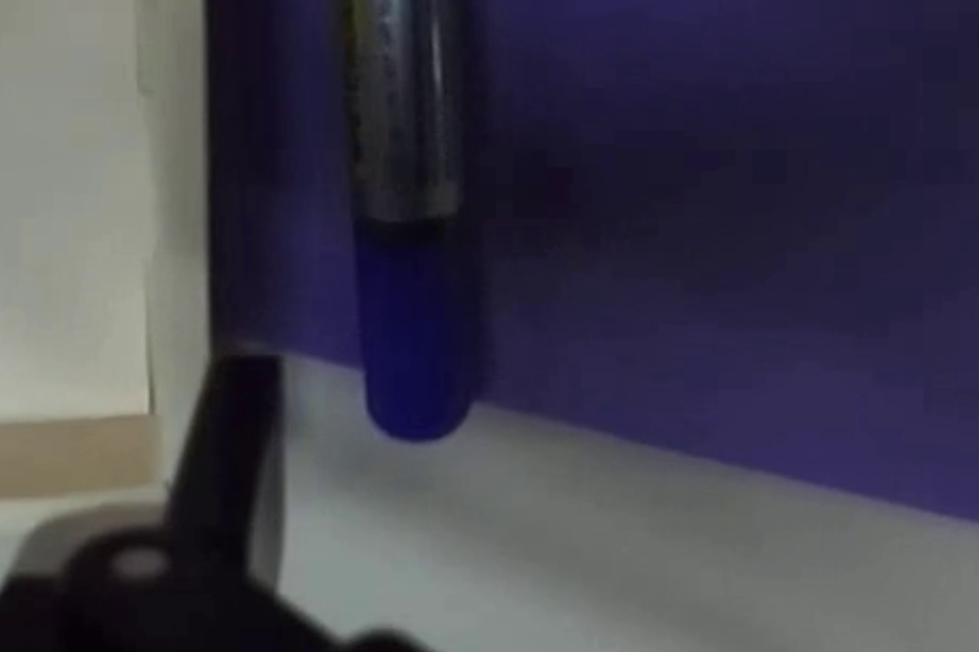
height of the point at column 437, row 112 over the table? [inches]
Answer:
0.6
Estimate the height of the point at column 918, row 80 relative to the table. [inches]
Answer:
0.0
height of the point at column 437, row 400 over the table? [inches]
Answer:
0.6
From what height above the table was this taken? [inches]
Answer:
9.3
